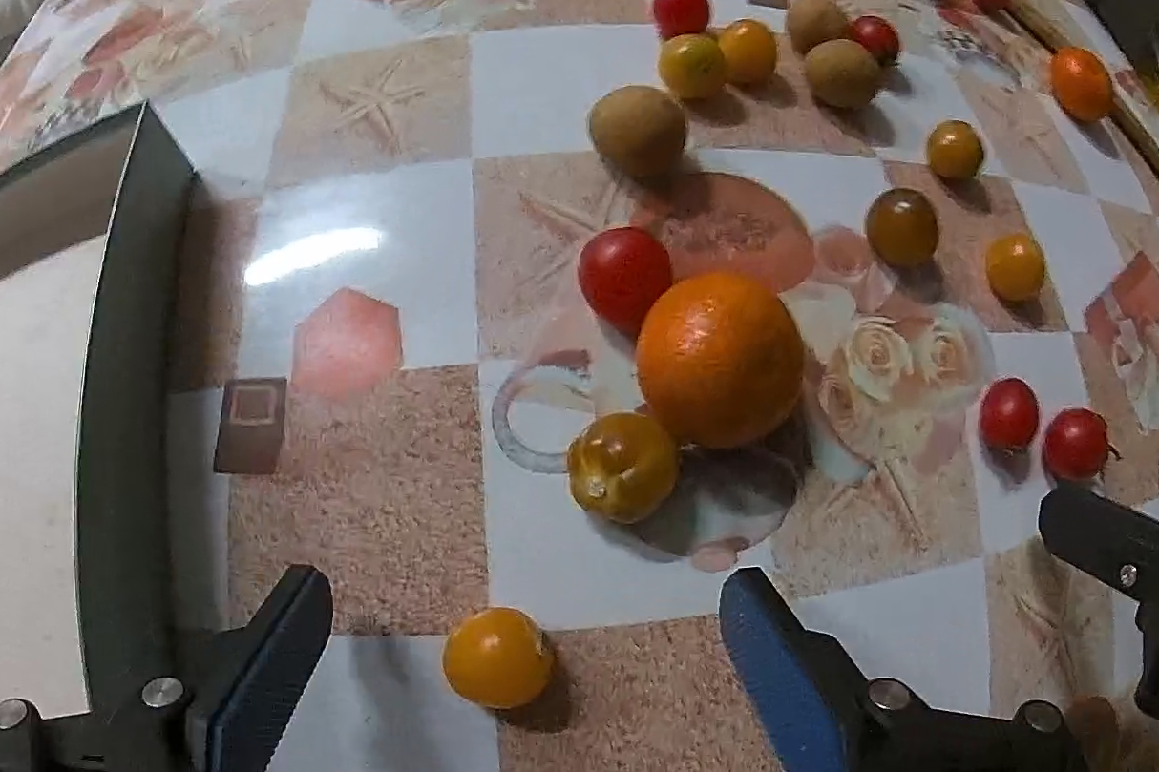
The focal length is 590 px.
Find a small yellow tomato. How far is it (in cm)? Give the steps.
Position in the image: (624, 462)
Edges: (582, 507), (663, 426)
Size in pixels = √((663 − 582)² + (507 − 426)²) = 115 px
Physical size ≈ 2.4 cm
Distance from the camera = focal length × physical size / size in pixels = 590 × 2.4 / 115 = 12.3 cm
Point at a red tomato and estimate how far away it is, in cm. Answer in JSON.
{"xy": [624, 268], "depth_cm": 12.9}
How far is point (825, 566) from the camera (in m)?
0.124
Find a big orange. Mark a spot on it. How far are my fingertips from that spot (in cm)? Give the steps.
Where the fingertips would meet: at (521, 567), depth ≈ 13.1 cm
Big orange: at (720, 345), depth ≈ 10.7 cm
Forward = object depth − fingertip depth = 10.7 − 13.1 = -2.4 cm
Right of the fingertips ≈ 3.8 cm
Down from the fingertips ≈ -4.8 cm
Total distance = √(forward² + right² + down²) = √((-2.4)² + 3.8² + (-4.8)²) = 6.6 cm
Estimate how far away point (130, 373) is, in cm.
12.6
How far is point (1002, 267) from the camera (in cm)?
13.2
